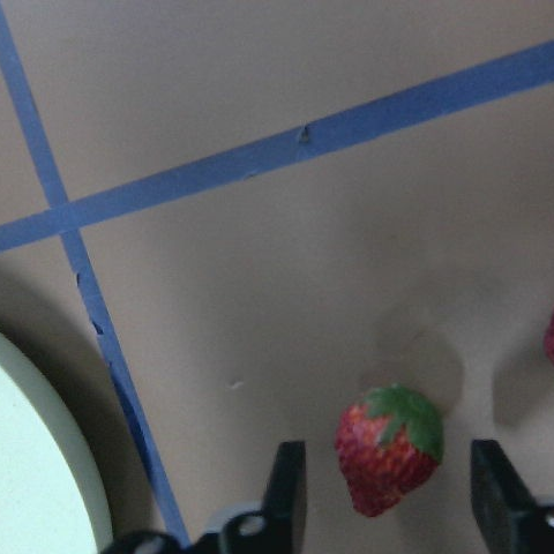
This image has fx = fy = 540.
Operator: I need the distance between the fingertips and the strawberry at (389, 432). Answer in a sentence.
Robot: The separation between the fingertips and the strawberry at (389, 432) measures 0.7 inches.
